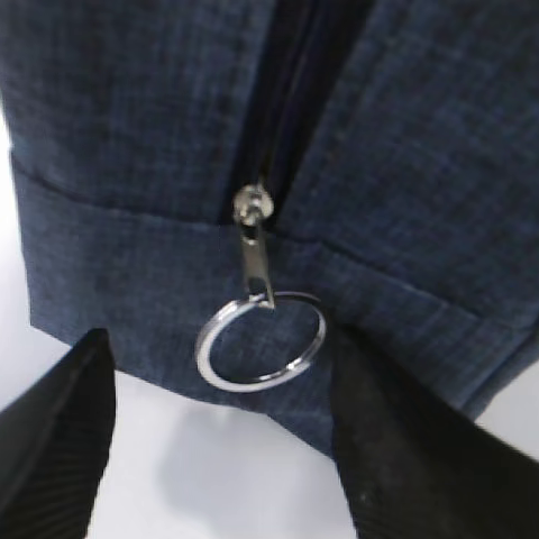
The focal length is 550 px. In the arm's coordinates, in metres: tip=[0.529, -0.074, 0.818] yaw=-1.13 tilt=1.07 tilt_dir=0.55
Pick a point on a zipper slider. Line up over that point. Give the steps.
Zipper slider: at (253, 204)
Going straight down, the gripper lands at: (223, 376)
Offset right in the image ≈ 0.014 m
Offset up in the image ≈ 0.009 m
Image right, in the arm's axes = (cos(yaw), sin(yaw)) = (cos(-1.13), sin(-1.13)) = (0.427, -0.904)
Image up, in the arm's axes = (-sin(yaw), cos(yaw)) = (0.904, 0.427)
Move = offset right · image right + offset up · image up = 0.014 · (0.427, -0.904) + 0.009 · (0.904, 0.427) = (0.014, -0.009) m
Goal = tip + move = (0.529, -0.074) + (0.014, -0.009) = (0.543, -0.083) m
Length of the move = √(0.014² + (-0.009)²) = 0.017 m
Lined up already (within 0.02 m)? 0.017 < 0.02, so yes
